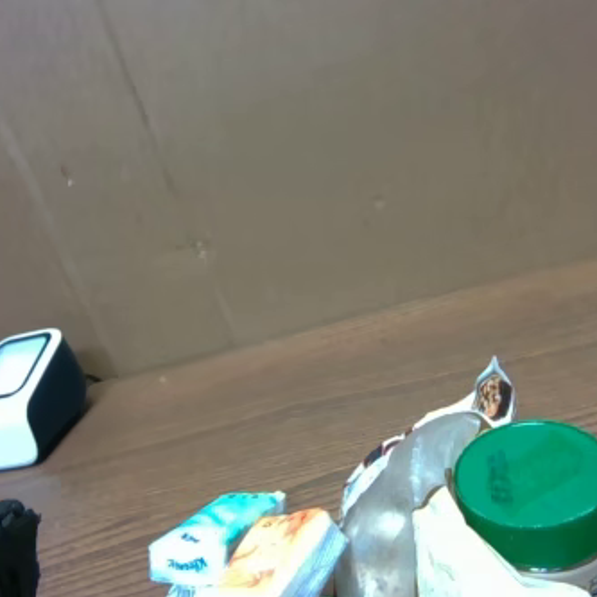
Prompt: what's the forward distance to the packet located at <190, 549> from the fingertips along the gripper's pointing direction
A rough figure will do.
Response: Roughly 6 inches

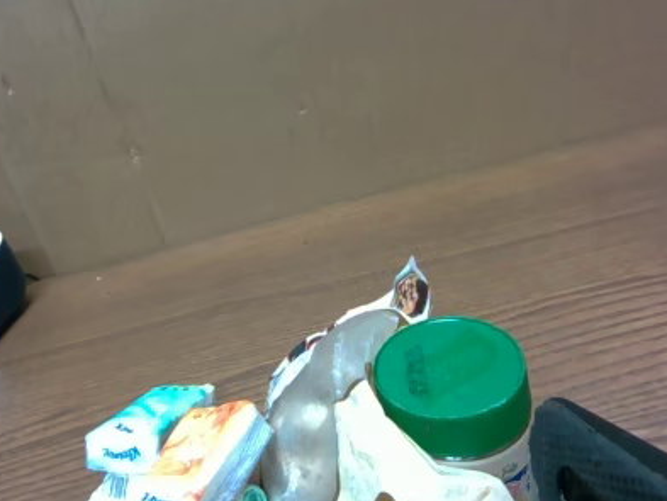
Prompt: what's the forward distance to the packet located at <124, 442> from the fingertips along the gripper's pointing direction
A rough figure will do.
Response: Roughly 6 inches

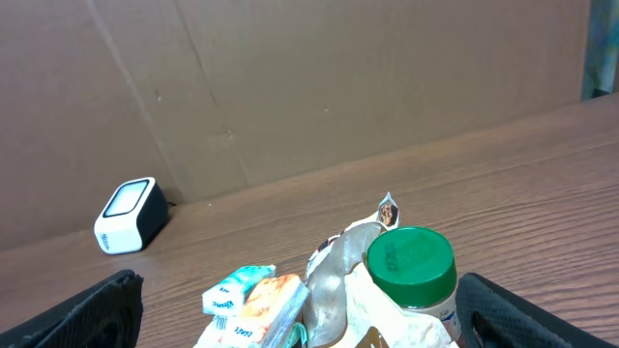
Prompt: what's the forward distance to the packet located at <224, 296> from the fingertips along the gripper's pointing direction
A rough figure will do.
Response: Roughly 6 inches

